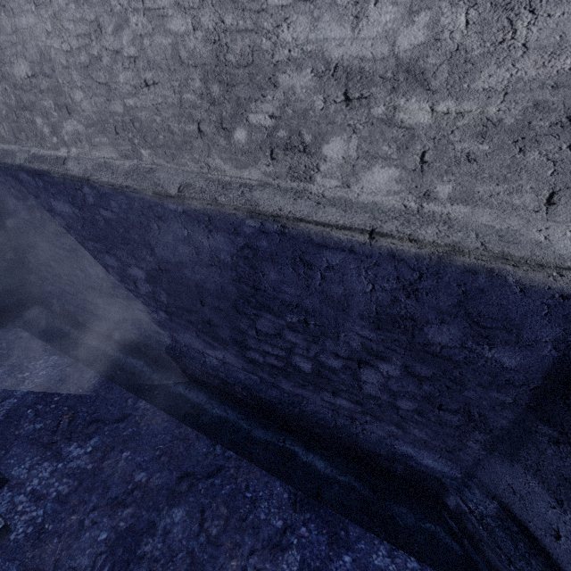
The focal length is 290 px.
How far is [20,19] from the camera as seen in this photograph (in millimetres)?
2523

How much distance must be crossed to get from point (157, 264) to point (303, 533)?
2773 mm

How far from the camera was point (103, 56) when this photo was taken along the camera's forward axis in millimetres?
2299

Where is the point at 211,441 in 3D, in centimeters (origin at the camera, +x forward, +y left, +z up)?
(304, 79, -166)

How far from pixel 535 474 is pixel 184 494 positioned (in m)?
2.75

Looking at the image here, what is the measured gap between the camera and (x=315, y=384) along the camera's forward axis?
8.97ft

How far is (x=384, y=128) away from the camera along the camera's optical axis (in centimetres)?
164

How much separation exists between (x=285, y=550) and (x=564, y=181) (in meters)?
3.12

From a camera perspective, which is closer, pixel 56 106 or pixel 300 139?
pixel 300 139

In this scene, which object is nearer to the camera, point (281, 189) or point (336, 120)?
point (336, 120)

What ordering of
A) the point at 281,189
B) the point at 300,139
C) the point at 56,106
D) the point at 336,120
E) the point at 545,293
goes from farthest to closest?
the point at 56,106
the point at 281,189
the point at 300,139
the point at 336,120
the point at 545,293

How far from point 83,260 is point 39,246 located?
3.22 ft

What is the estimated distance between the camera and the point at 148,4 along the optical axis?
195 centimetres

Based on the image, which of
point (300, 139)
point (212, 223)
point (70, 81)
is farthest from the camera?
point (70, 81)

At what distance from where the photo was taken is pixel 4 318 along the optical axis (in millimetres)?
4324

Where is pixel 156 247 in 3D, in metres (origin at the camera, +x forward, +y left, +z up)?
(2.79, 1.26, 0.37)

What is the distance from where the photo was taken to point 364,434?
8.83 feet

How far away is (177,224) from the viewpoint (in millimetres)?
2510

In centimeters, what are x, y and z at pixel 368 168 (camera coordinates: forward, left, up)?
(177, -51, 73)

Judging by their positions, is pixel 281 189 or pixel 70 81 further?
pixel 70 81

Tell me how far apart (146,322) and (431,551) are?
3.65 meters

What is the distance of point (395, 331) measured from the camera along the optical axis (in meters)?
2.02

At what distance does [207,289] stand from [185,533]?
6.74 ft
